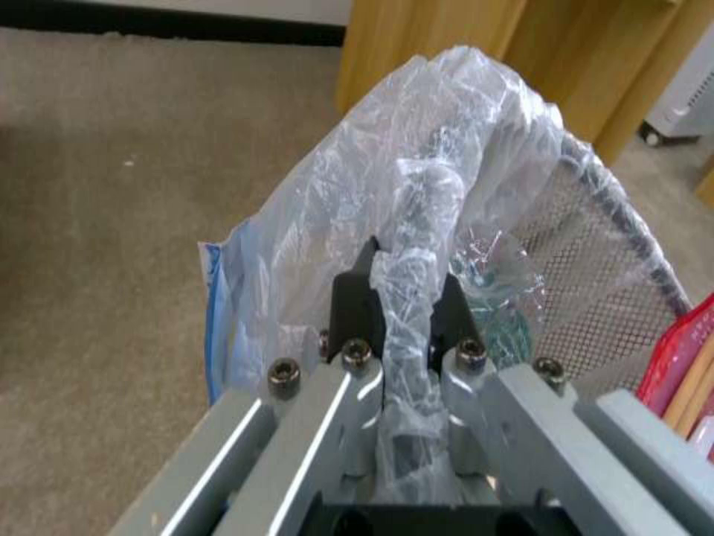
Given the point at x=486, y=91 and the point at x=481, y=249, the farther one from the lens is the point at x=481, y=249.
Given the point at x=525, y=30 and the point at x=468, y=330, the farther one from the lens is the point at x=525, y=30.
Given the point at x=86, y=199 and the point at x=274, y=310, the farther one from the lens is the point at x=86, y=199.
